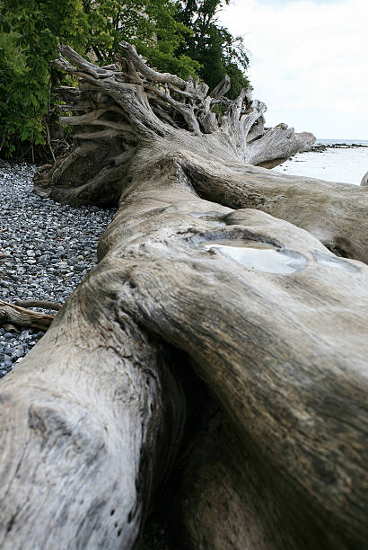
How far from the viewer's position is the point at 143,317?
176 cm

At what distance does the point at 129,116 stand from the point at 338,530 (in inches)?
219

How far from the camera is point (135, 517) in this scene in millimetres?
1290

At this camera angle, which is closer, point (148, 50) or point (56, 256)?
point (56, 256)

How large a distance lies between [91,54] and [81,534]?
14285 mm

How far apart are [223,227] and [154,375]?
1137 millimetres

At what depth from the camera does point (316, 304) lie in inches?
66.3

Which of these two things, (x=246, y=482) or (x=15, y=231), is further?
(x=15, y=231)

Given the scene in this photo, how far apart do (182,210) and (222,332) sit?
177 centimetres

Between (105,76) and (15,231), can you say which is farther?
(105,76)

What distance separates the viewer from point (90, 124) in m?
6.37

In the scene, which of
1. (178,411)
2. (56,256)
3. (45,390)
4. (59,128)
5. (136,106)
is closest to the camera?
(45,390)

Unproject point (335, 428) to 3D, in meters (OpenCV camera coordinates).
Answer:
(0.39, 0.39, 1.13)

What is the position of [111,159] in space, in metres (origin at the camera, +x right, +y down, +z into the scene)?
(-1.04, -1.65, 6.30)

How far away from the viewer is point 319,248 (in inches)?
92.8

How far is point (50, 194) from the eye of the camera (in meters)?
6.64

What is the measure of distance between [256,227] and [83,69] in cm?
490

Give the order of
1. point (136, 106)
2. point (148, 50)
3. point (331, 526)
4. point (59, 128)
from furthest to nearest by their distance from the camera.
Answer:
point (148, 50)
point (59, 128)
point (136, 106)
point (331, 526)

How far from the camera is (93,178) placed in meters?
6.46

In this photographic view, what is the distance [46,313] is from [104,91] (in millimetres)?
3895

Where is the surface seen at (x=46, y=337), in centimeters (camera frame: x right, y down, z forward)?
(-61, 27, 193)

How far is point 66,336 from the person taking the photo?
1.82m

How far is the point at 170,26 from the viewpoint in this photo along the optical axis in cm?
1381
